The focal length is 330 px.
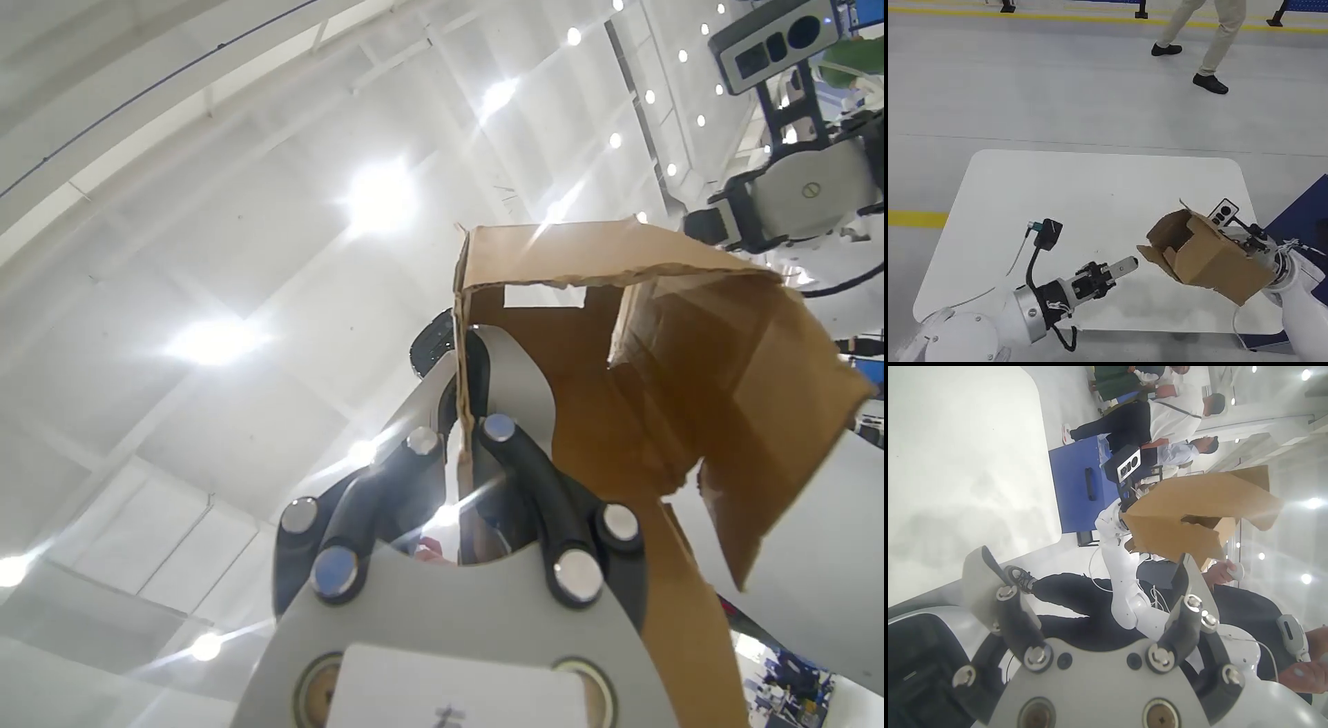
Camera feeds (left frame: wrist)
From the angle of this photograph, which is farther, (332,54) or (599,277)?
(332,54)

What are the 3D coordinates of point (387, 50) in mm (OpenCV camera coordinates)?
(-790, -3302, 3465)

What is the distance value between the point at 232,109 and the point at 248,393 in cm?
304.0

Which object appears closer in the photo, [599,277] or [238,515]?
[599,277]

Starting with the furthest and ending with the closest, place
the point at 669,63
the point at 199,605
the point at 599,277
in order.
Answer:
the point at 669,63 → the point at 199,605 → the point at 599,277

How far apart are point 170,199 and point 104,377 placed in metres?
1.959

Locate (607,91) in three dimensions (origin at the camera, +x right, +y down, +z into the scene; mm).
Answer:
(2037, -3550, 4416)

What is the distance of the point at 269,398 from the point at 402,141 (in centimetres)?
339.4

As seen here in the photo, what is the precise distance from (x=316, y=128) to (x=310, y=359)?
2.541 metres

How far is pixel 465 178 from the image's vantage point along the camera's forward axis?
3.954 m

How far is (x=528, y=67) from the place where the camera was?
3.990 meters

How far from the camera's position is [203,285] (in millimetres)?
3375

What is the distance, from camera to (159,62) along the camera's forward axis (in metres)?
2.371

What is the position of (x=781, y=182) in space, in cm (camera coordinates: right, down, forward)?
(18.6, -9.8, 18.4)

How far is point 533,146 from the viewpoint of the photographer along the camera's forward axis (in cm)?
418.1

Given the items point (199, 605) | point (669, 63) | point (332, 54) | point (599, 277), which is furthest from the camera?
point (669, 63)

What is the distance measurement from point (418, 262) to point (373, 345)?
1128 millimetres

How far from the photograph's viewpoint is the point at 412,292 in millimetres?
3986

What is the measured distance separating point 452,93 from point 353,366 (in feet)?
11.184

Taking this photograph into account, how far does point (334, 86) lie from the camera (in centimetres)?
339.6

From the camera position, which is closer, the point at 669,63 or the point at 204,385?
the point at 204,385

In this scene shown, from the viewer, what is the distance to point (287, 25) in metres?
2.781

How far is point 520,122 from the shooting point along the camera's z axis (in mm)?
4057
